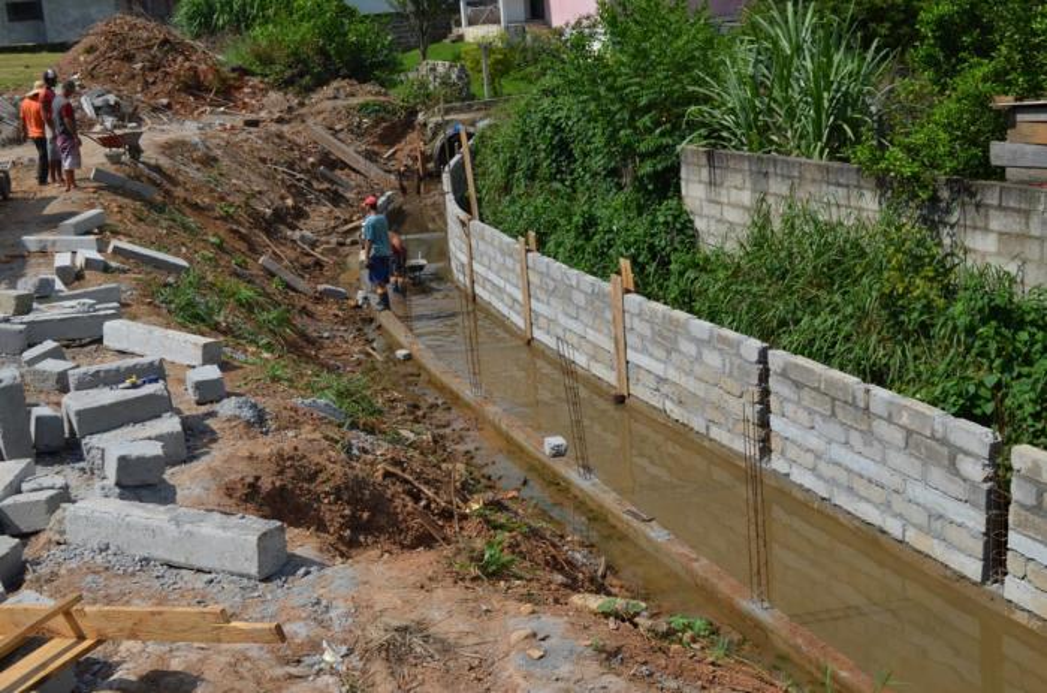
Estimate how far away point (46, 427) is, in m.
8.508
